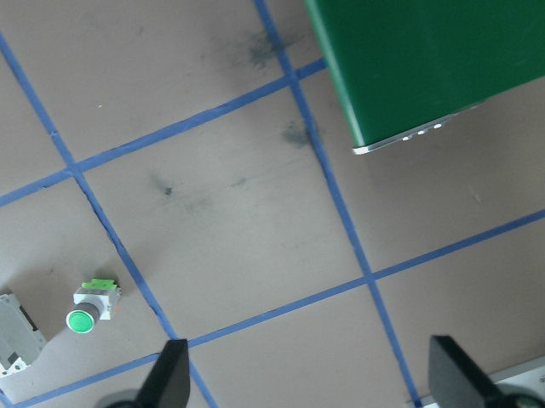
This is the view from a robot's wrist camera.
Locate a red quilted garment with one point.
I can't spot any red quilted garment.

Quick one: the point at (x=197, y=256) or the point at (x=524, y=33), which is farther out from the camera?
It would be the point at (x=197, y=256).

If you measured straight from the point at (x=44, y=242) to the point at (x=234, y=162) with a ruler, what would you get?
They're about 22.8cm apart.

